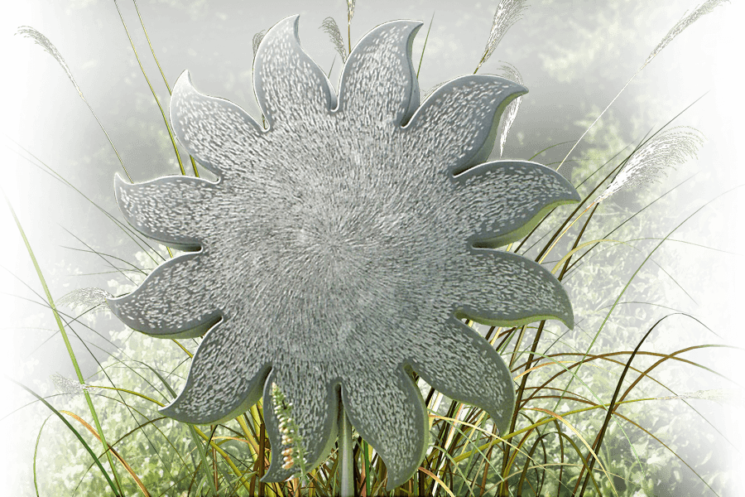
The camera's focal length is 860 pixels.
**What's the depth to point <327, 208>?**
1.25 m

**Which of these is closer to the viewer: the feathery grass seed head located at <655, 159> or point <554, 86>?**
the feathery grass seed head located at <655, 159>

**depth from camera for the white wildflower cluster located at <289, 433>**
1.25 m

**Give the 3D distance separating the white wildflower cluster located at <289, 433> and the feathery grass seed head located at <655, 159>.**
0.72 m

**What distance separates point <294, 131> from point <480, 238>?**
0.31 m

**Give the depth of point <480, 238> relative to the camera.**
1.22 m

